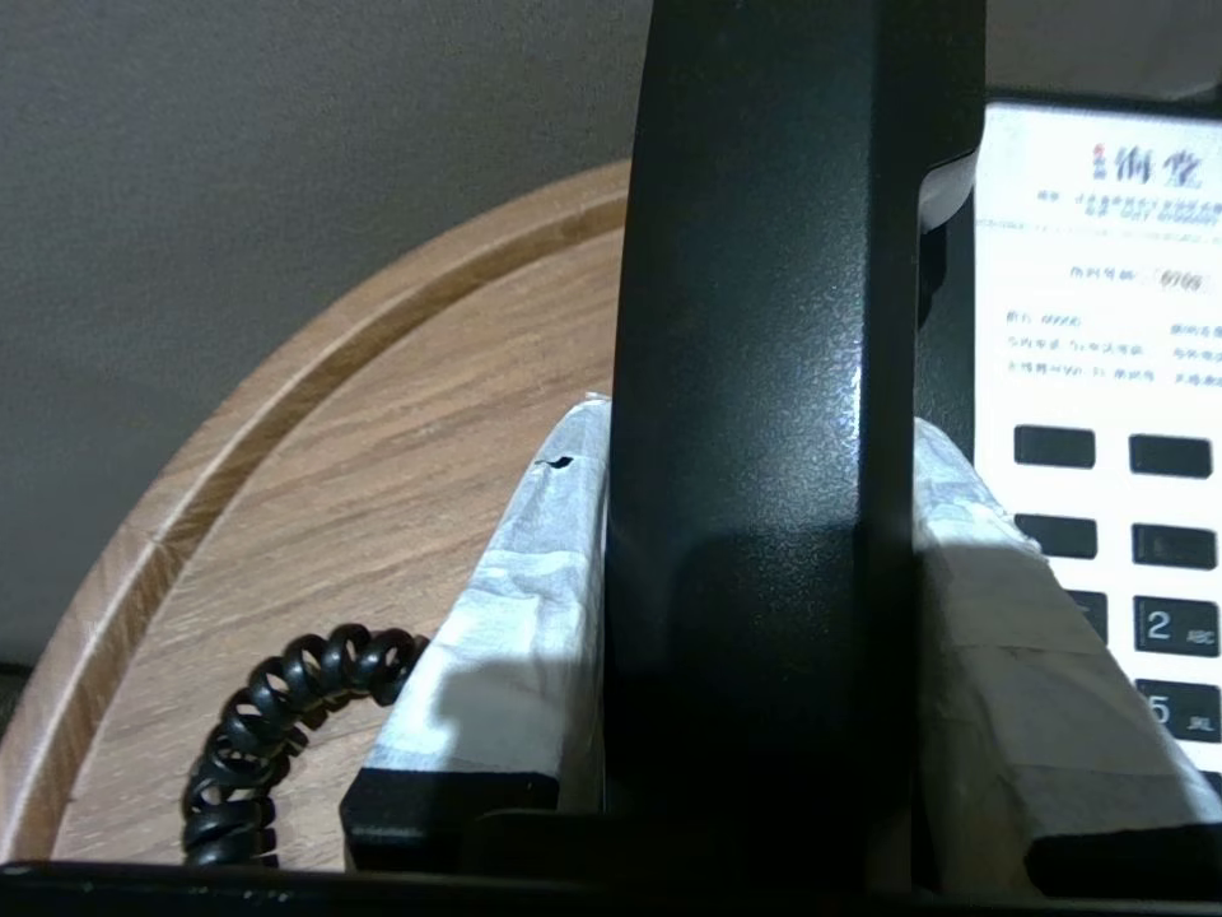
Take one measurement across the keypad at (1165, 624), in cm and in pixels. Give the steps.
Actual size: about 1.6 cm
Edge pixels: (1136, 622), (1217, 629)
Size in the image = sqrt((1217 - 1136)^2 + (629 - 622)^2) = 81 px
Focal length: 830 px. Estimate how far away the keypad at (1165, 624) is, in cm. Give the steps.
Distance from the camera = focal length * actual size / size in the image = 830 * 1.6 / 81 = 16.4 cm
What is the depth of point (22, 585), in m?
0.561
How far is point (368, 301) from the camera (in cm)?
23.9
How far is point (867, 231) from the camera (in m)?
0.095
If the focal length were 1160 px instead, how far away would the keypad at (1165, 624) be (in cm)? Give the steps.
Distance from the camera = focal length * actual size / size in the image = 1160 * 1.6 / 81 = 22.9 cm
